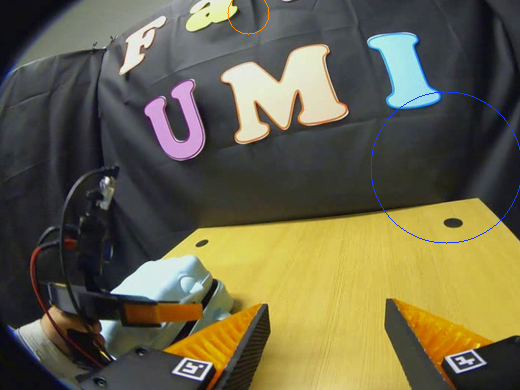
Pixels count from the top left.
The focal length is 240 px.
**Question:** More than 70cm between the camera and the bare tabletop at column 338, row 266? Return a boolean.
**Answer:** False

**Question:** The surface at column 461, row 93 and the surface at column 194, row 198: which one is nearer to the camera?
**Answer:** The surface at column 461, row 93.

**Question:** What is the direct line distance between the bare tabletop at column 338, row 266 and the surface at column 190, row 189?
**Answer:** 63.5cm.

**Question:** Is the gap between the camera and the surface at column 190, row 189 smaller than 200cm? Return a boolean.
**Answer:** True

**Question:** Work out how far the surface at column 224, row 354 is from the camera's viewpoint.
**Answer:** 9.1cm.

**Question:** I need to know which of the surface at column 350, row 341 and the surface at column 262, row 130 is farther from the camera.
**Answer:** The surface at column 262, row 130.

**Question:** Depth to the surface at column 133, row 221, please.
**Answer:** 98.7cm.

